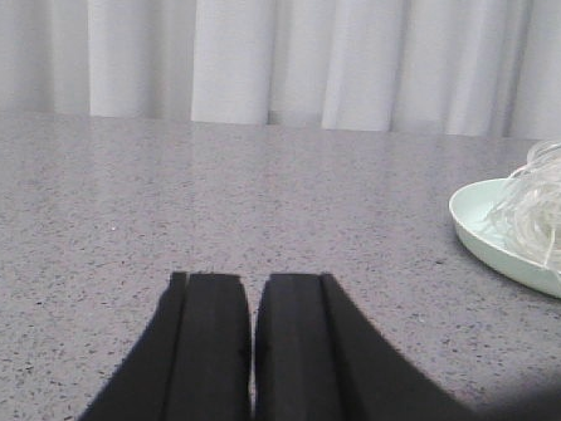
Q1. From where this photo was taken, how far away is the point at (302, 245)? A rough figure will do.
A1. 16 inches.

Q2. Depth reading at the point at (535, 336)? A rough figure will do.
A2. The depth is 13 inches.

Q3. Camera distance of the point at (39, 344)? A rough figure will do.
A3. Close to 11 inches.

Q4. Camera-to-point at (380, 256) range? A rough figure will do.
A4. About 16 inches from the camera.

